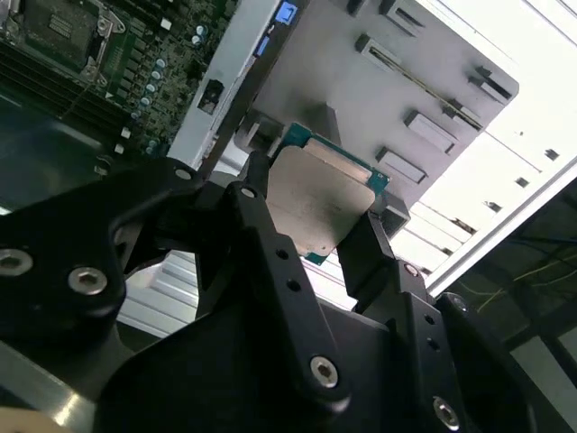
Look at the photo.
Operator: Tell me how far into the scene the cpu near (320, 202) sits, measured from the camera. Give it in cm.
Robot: 14.1 cm.
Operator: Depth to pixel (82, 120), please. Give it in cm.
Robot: 36.7 cm.
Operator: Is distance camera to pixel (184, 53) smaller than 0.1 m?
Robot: No.
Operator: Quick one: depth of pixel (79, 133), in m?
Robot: 0.374 m.
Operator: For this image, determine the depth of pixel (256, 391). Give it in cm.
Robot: 6.2 cm.
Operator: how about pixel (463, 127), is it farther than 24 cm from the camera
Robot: Yes.
